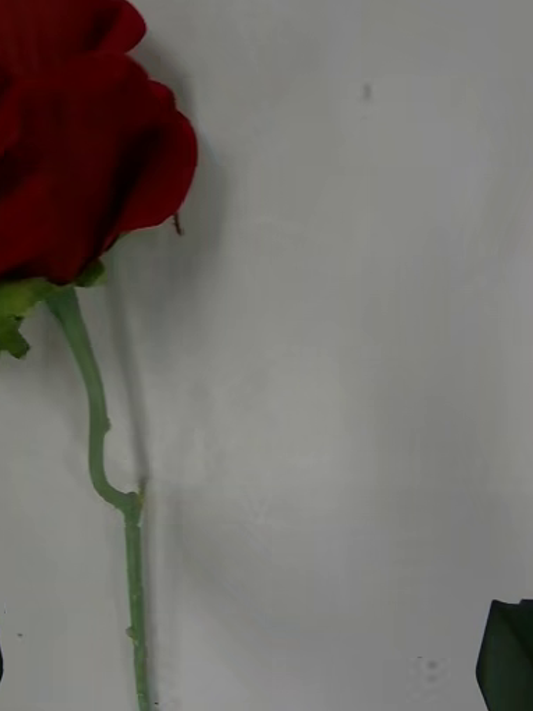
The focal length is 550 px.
[INFO] depth to the stem near (133, 555) (inches): 7.7
[INFO] farthest of the point at (285, 338) and the point at (137, 543): point at (137, 543)
[INFO] the point at (465, 18) range from camera (inches): 4.7
[INFO] more distant: the point at (385, 67) or the point at (221, 548): point at (221, 548)
